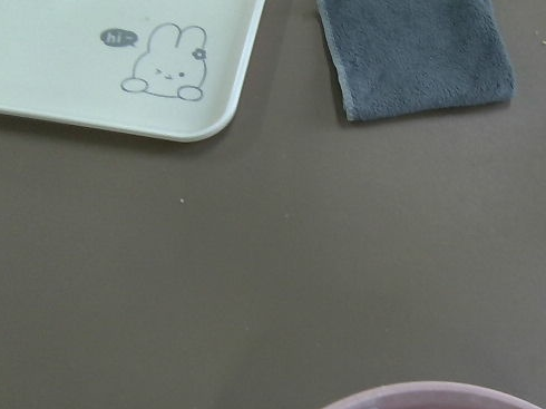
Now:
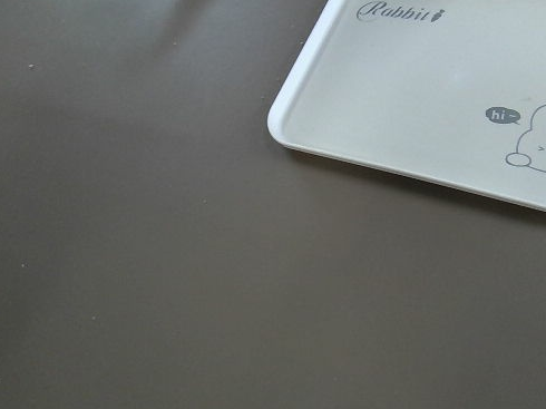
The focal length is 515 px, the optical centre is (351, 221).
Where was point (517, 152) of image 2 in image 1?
[134, 77]
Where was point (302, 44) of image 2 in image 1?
out of view
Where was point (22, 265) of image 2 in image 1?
out of view
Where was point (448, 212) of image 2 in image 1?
[59, 151]
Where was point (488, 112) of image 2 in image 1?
[103, 34]
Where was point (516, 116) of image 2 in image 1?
[133, 38]
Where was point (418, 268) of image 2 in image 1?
[24, 218]
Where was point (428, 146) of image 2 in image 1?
[35, 78]
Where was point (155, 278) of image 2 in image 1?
out of view
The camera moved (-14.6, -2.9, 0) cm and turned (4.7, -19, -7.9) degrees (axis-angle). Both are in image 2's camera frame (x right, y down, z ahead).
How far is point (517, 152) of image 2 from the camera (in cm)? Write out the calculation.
In image 1: (134, 77)
Lens distortion: small
Corrected for the turn = (134, 77) rotated by (-4.7, 19, 7.9) degrees = (335, 116)
Parallax in x = 335 - 517 = -182 px
Pixels from centre = 335 - 351 = -16 px
Depth = (focal length * move right - pixels from centre * move ahead) / parallax = (515 * (-14.6) - (-16) * 0) / (-182) = (-7519 - 0) / (-182) = -7519 / (-182) = 41.3 cm
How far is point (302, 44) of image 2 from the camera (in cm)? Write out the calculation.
In image 1: out of view, so can't triangulate
Estimated depth: about 52.7 cm
